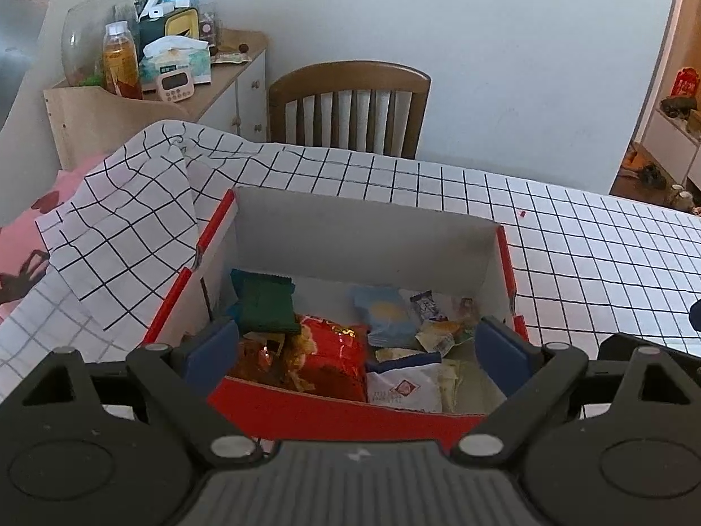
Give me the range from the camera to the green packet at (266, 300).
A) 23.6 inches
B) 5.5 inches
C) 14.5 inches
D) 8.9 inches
C)
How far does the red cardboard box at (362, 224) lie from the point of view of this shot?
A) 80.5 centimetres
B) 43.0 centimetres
B)
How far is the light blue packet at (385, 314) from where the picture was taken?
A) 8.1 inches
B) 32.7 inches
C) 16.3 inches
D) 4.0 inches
C)
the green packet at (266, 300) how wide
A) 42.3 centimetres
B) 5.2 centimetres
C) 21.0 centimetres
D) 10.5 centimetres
B)
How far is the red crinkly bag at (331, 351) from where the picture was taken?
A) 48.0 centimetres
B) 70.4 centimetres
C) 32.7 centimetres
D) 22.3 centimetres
C)
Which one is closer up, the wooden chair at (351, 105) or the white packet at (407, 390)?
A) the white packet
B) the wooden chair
A)
